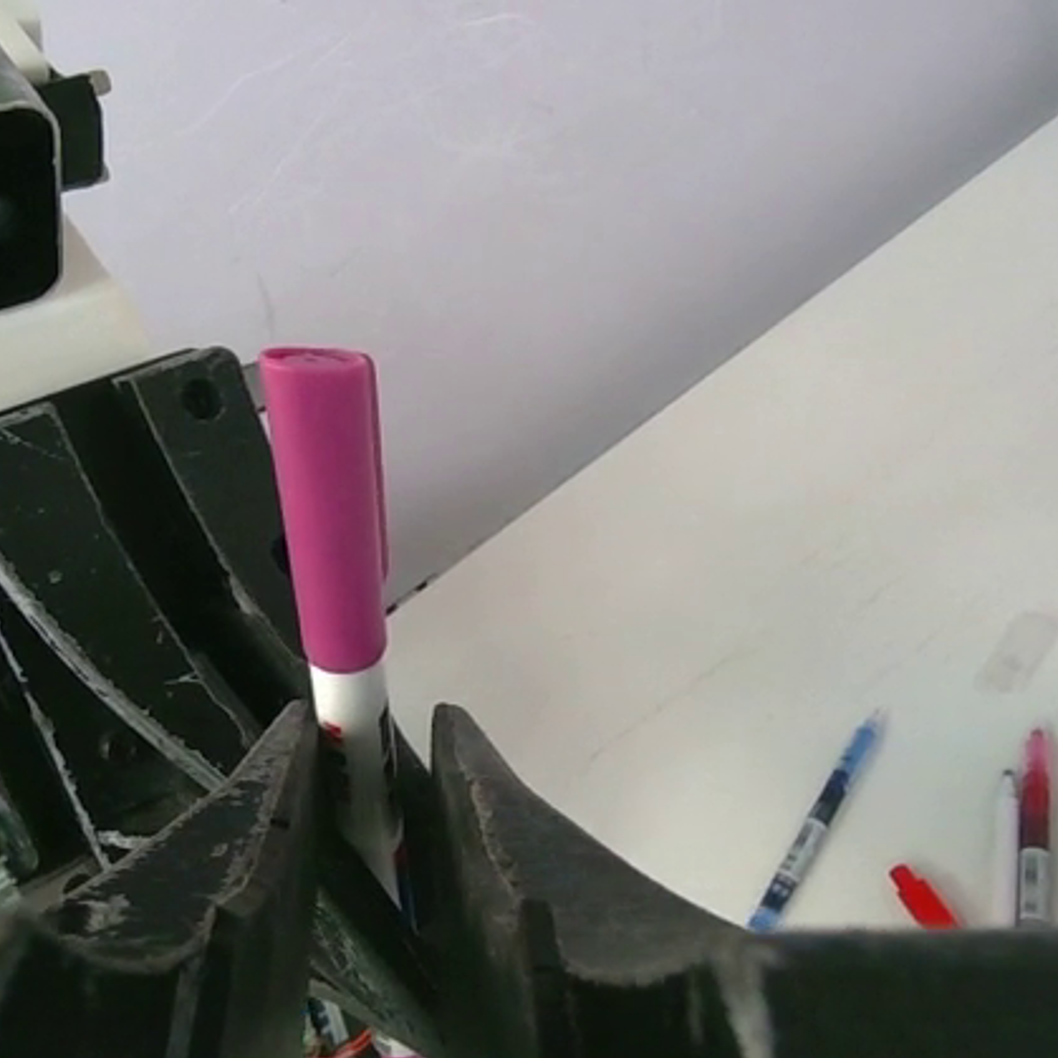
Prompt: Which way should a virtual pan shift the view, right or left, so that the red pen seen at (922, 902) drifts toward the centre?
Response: Right

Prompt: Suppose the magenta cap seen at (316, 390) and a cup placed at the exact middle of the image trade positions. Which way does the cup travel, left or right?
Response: Left

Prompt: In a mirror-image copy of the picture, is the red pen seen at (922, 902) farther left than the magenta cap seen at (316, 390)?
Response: Yes

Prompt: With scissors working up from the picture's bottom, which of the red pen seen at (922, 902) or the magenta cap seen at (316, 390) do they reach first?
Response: The red pen

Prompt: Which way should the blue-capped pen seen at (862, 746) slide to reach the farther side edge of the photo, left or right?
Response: Left

